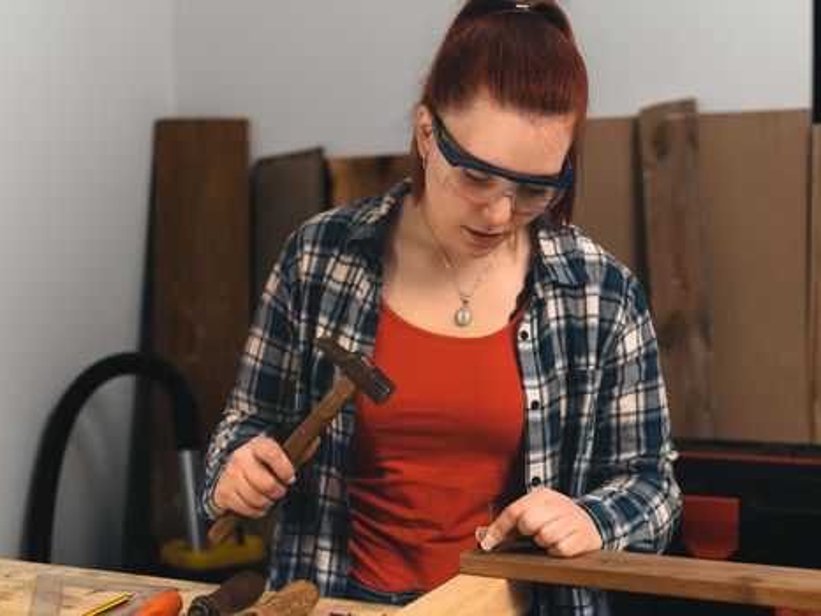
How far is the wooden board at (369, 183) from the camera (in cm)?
364.8
